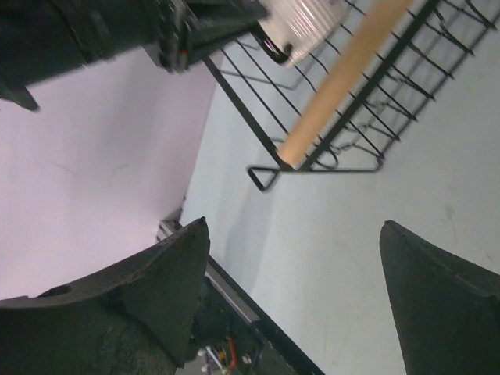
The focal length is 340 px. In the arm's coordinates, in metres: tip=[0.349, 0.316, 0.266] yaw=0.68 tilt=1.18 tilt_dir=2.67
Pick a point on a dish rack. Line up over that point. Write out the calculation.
Dish rack: at (436, 37)
Spot straight below the gripper: (474, 225)
Error right in the picture: about -0.025 m
Error up in the picture: about 0.203 m
Picture right, in the arm's axes = (cos(yaw), sin(yaw)) = (cos(0.68), sin(0.68)) = (0.778, 0.629)
Picture up, in the arm's axes = (-sin(yaw), cos(yaw)) = (-0.629, 0.778)
Move = error right * picture right + error up * picture up = -0.025 * (0.778, 0.629) + 0.203 * (-0.629, 0.778) = (-0.147, 0.142) m
Target = tip + move = (0.349, 0.316) + (-0.147, 0.142) = (0.202, 0.458) m
Length of the move = sqrt((-0.147)^2 + 0.142^2) = 0.204 m
Lined up to begin with (within 0.02 m)? 0.204 >= 0.02, so no
